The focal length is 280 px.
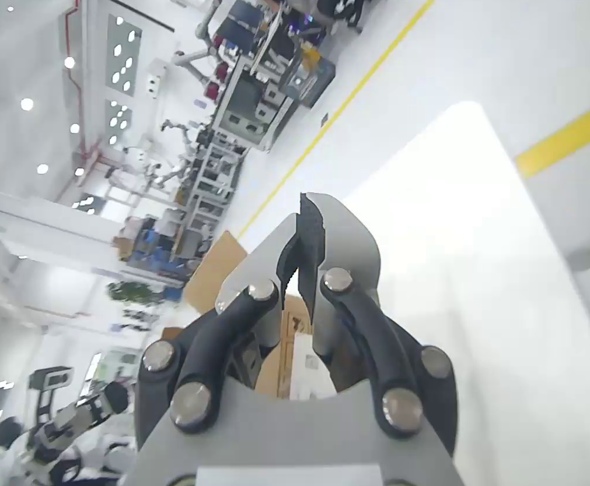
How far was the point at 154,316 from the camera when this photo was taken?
24.222ft

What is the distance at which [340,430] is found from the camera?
0.06m

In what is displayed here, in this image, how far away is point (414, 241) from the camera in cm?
41.9

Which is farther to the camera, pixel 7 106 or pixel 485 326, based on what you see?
pixel 7 106

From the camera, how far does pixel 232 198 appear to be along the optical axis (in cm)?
548.7

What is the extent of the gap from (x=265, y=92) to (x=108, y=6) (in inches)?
232.94

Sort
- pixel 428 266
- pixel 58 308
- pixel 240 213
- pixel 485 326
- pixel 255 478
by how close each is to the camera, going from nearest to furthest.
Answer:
pixel 255 478 → pixel 485 326 → pixel 428 266 → pixel 240 213 → pixel 58 308

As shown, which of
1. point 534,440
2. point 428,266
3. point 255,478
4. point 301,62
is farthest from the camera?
point 301,62

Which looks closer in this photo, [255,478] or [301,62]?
[255,478]

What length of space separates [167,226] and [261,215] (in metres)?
3.44

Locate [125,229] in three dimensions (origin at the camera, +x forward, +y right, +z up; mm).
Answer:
(6287, -3787, 294)

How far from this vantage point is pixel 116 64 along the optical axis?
645.6 centimetres

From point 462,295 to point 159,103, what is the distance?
8.40 m

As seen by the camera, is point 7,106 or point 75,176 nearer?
point 7,106

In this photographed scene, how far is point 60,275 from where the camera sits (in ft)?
23.01

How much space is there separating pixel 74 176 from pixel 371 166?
8.48 m

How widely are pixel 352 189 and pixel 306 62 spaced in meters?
1.62

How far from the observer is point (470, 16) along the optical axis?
4.003 ft

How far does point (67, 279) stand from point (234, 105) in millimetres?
6570

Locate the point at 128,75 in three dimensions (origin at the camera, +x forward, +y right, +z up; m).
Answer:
(6.600, -4.209, 4.186)

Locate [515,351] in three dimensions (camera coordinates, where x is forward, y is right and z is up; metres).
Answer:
(0.263, 0.212, -0.106)

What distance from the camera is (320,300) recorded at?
0.08 meters

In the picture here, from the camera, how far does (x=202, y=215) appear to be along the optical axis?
578.8 centimetres
